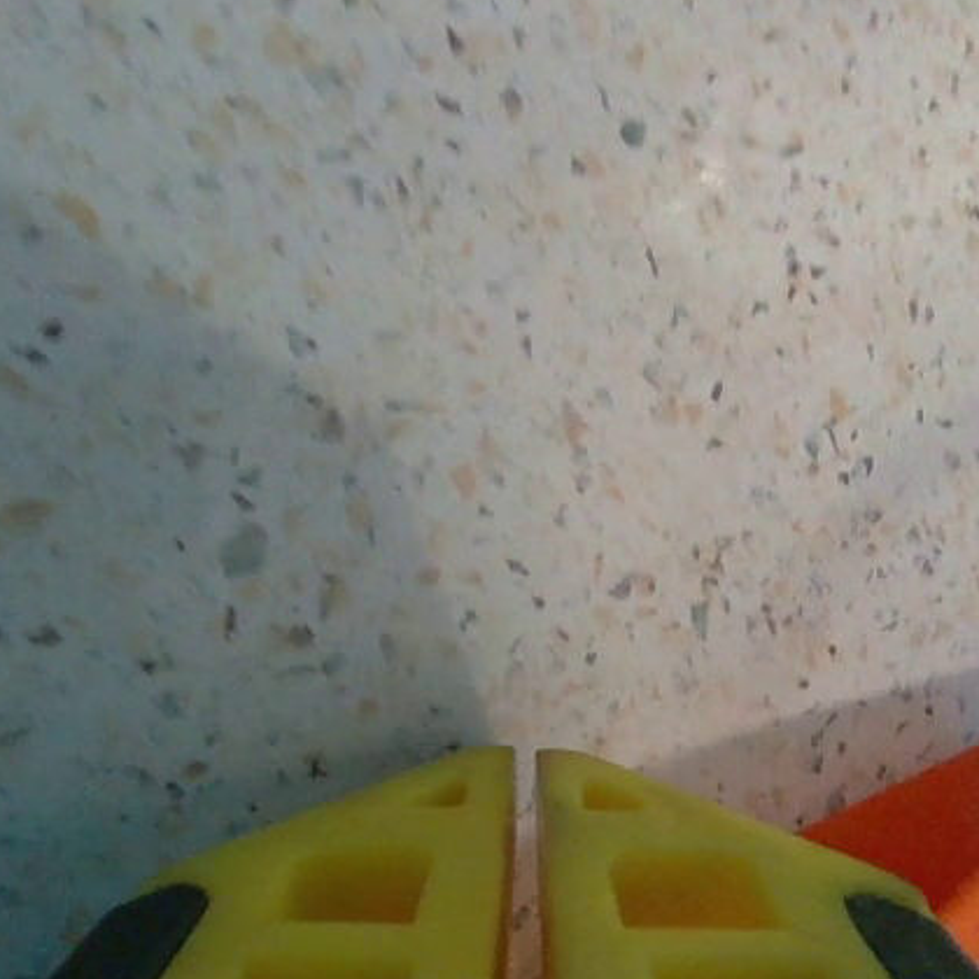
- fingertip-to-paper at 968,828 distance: 78 mm
